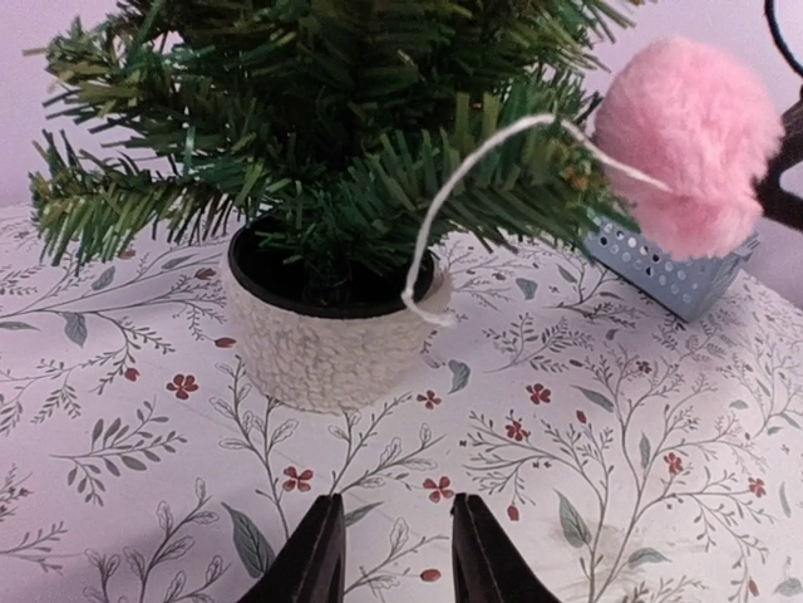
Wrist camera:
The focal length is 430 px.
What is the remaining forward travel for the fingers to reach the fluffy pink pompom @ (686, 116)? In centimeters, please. 2.4
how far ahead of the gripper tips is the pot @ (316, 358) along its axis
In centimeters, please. 8.4
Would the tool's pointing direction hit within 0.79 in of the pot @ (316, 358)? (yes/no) No.
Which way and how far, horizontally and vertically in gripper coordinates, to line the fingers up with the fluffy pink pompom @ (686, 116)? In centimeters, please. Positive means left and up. (-6.5, 9.1)
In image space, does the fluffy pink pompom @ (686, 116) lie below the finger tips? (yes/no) No.
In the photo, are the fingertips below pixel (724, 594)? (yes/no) No.
